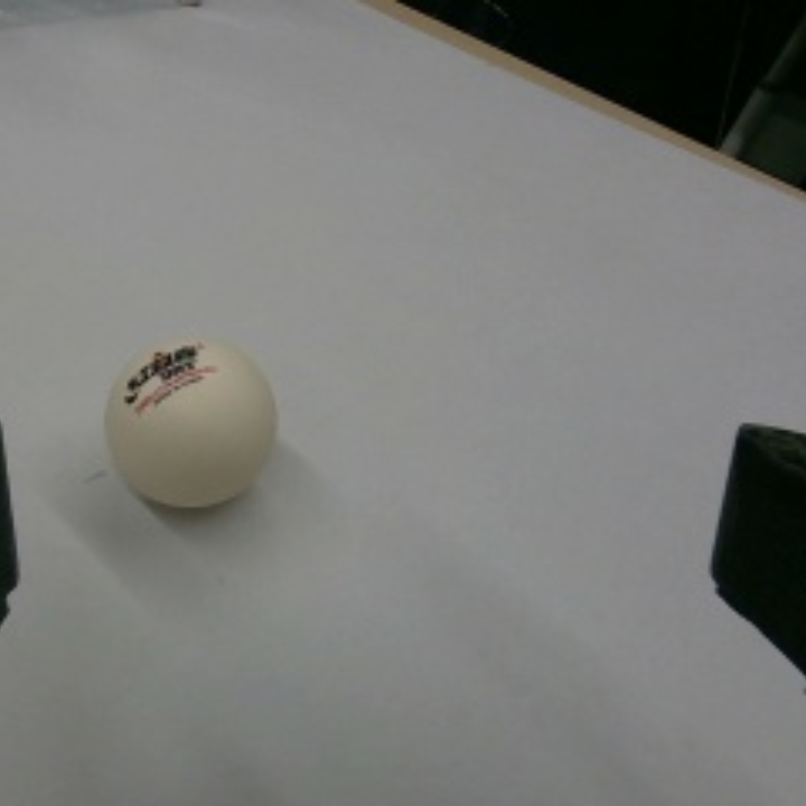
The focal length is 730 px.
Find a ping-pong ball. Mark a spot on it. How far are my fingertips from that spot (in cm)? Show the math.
Where the fingertips would meet: at (358, 457), depth ≈ 11.2 cm
Ping-pong ball: at (189, 411), depth ≈ 15.2 cm
Forward = object depth - fingertip depth = 15.2 - 11.2 = 4.0 cm
Right of the fingertips ≈ -3.2 cm
Down from the fingertips ≈ -0.7 cm
Straight-line distance = sqrt(forward^2 + right^2 + down^2) = sqrt(4.0^2 + (-3.2)^2 + (-0.7)^2) = 5.2 cm
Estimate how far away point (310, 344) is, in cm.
23.1
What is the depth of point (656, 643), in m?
0.175
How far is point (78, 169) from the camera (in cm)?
28.0
